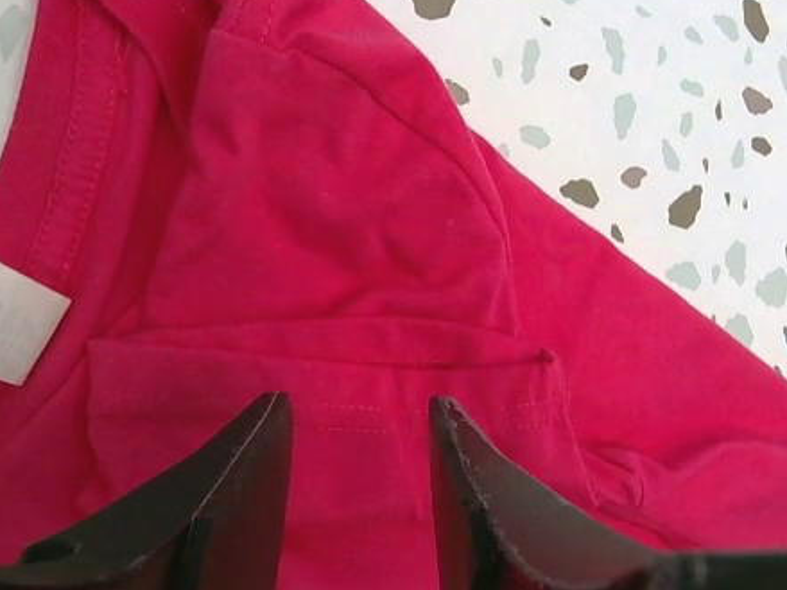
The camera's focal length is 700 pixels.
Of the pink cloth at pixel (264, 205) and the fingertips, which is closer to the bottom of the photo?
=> The fingertips.
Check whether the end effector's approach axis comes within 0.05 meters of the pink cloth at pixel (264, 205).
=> Yes.
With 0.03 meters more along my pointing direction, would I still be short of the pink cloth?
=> Yes.
